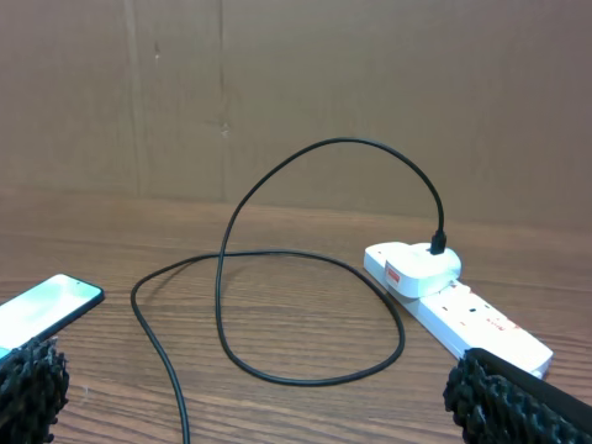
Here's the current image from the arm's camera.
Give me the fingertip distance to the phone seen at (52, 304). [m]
0.373 m.
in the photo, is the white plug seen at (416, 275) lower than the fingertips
No.
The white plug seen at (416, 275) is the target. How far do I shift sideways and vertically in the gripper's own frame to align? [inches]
5.4 in right; 5.1 in down.
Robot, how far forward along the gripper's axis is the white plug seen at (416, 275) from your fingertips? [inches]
9.7 in.
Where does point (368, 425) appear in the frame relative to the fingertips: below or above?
Below.
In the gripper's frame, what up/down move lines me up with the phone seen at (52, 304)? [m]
0.170 m down.
